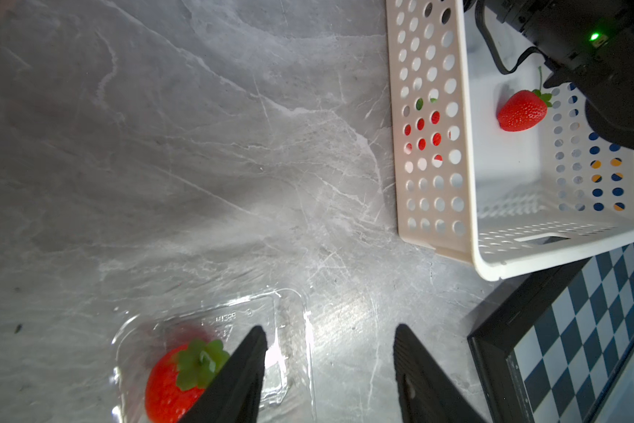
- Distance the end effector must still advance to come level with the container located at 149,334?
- 3.6 cm
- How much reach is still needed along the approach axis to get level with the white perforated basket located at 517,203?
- 20.2 cm
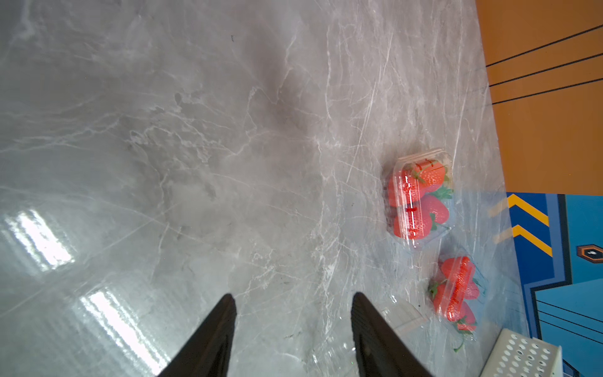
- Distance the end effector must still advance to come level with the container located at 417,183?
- 14.6 cm
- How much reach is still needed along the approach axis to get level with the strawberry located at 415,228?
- 12.7 cm
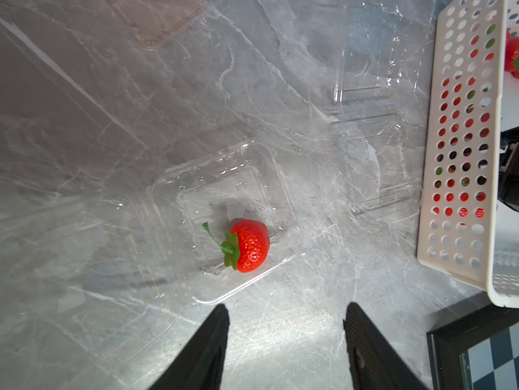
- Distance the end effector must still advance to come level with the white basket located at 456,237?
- 11.7 cm
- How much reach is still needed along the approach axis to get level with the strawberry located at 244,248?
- 7.2 cm
